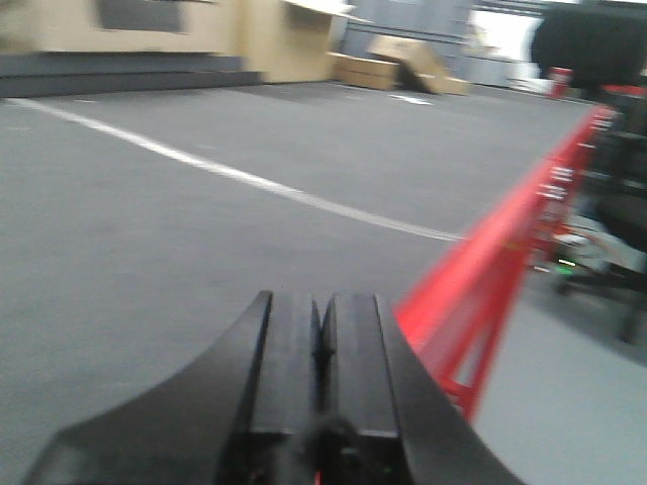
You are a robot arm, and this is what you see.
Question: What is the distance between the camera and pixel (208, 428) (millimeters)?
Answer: Approximately 67 millimeters.

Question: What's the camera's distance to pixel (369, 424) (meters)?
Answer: Approximately 0.076 meters.

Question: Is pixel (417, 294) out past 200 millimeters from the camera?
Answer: Yes.

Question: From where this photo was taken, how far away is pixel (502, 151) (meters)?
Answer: Approximately 1.010 meters.

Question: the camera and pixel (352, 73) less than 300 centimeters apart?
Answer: Yes.

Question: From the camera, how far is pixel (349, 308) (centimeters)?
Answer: Approximately 11.2 centimeters.

